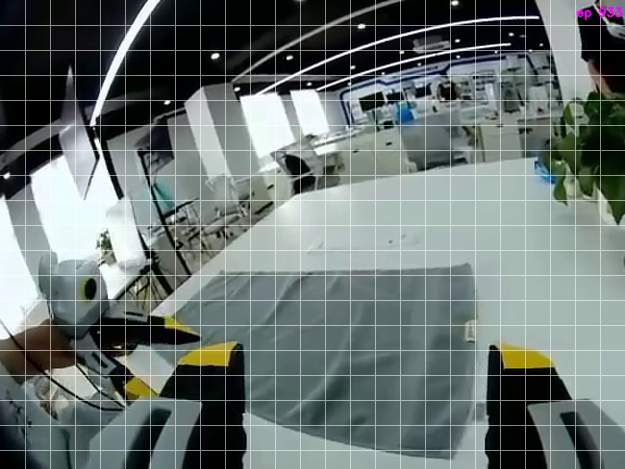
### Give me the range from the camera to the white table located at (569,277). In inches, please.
10.2 inches

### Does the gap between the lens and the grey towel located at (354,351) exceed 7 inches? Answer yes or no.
yes

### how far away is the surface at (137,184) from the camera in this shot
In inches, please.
155.5 inches

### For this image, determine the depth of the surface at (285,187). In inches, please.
148.2 inches

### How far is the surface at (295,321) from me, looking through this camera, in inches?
18.0 inches

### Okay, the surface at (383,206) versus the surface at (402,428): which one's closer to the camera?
the surface at (402,428)

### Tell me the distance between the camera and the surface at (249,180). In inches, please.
168.8 inches

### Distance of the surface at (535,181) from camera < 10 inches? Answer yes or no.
no

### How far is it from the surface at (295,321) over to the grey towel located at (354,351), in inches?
5.6 inches

